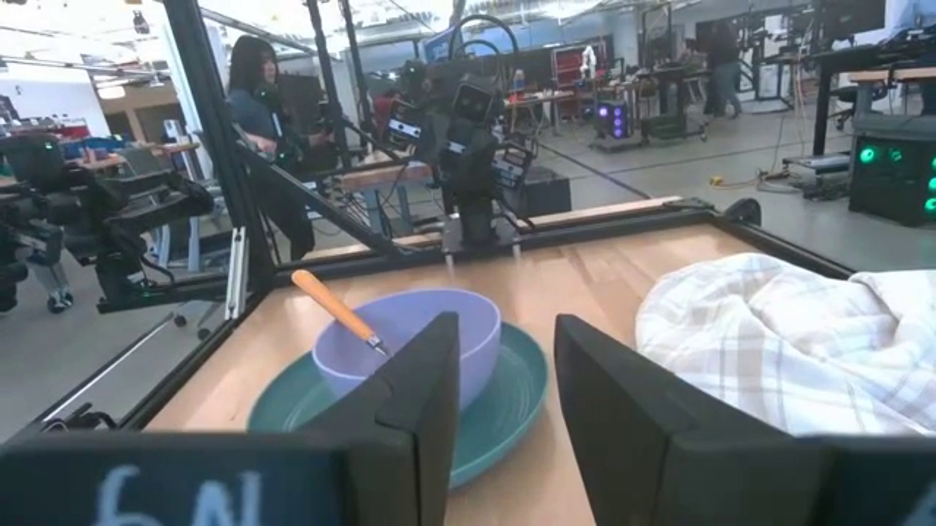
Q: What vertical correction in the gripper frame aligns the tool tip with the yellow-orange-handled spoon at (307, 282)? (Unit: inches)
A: Move the gripper 4.2 in down.
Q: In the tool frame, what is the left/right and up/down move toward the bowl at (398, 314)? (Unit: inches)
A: Move the gripper 2.9 in left and 5.7 in down.
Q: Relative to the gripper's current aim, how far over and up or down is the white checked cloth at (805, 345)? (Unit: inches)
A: I'd say 9.2 in right and 4.7 in down.
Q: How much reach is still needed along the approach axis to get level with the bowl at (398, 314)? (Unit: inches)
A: Looks like 11.9 in.
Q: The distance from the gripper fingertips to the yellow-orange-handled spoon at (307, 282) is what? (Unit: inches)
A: The gap is 13.3 in.
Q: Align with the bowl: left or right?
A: Left!
